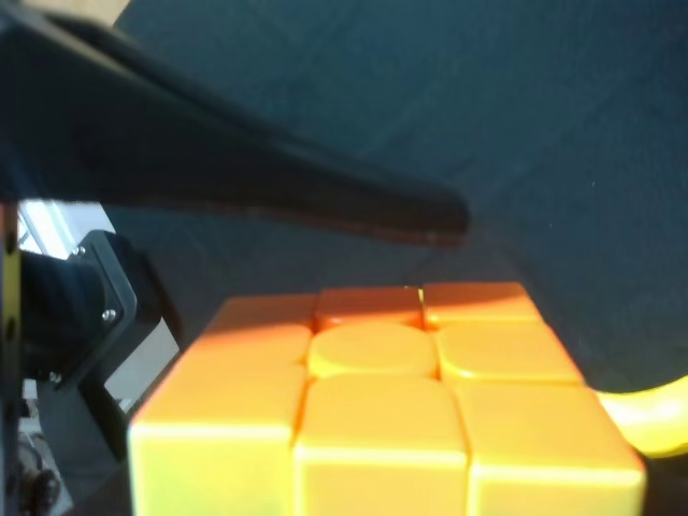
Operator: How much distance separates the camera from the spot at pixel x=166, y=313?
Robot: Approximately 470 mm.
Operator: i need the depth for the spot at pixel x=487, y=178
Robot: Approximately 387 mm.
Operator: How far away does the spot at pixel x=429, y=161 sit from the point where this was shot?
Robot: Approximately 403 mm.
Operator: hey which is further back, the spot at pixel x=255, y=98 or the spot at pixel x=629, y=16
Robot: The spot at pixel x=255, y=98.
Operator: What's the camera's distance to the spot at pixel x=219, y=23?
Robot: Approximately 516 mm.
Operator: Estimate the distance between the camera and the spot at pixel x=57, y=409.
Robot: Approximately 446 mm.
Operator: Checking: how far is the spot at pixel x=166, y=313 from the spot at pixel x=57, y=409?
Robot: Approximately 94 mm.
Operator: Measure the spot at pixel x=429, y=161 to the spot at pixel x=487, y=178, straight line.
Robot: Approximately 38 mm.
